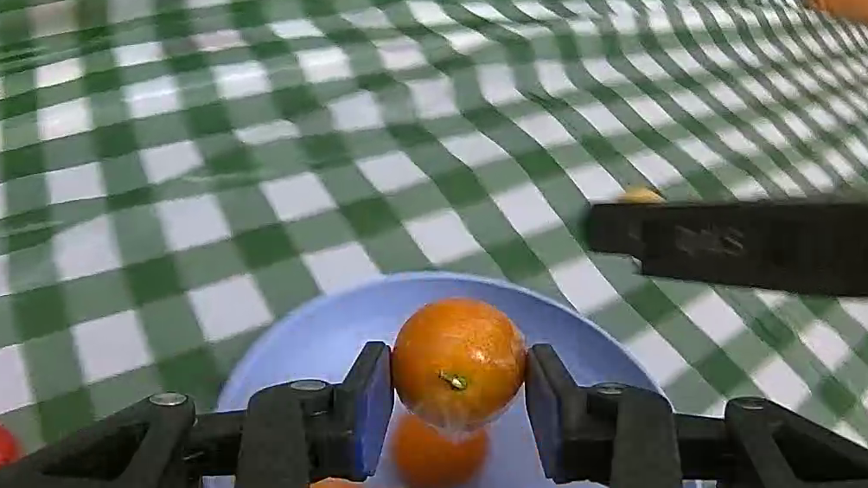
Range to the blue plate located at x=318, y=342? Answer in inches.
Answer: About 11 in.
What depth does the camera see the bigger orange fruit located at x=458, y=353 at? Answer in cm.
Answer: Looks like 13 cm.
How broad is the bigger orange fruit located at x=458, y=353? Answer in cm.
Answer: About 3 cm, judging by the image.
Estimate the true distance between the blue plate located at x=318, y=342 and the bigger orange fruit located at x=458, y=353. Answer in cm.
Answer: approx 16 cm
